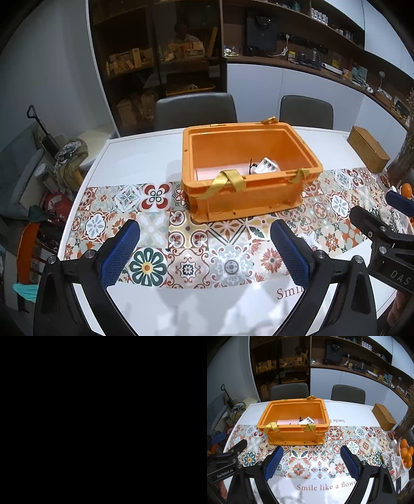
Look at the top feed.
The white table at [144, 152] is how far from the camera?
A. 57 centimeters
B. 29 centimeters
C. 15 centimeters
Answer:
A
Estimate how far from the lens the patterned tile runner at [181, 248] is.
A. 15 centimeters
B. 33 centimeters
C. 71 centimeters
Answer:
B
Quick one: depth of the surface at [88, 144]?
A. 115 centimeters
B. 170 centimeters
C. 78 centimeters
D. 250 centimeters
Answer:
A
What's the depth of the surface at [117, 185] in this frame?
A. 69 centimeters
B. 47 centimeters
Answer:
B
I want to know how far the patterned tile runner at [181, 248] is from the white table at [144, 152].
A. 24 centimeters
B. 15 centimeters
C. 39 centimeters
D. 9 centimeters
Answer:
C
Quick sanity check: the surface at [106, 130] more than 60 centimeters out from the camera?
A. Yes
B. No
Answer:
A
